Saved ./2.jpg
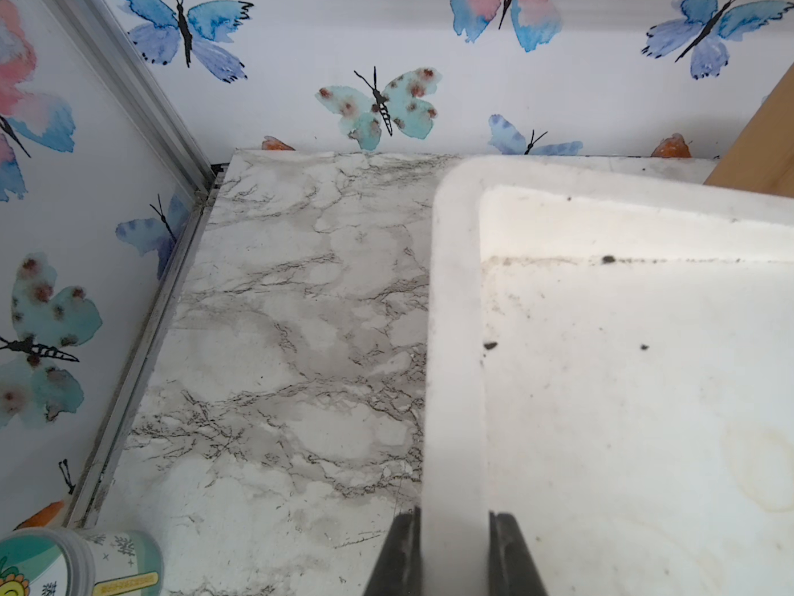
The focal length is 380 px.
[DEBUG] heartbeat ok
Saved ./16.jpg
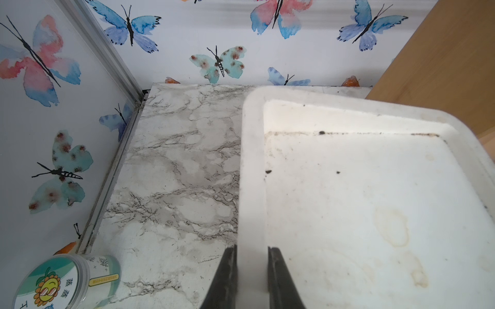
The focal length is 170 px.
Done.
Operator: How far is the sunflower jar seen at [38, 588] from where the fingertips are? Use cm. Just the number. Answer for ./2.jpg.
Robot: 30.6
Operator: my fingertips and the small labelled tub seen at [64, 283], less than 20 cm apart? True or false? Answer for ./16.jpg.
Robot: False
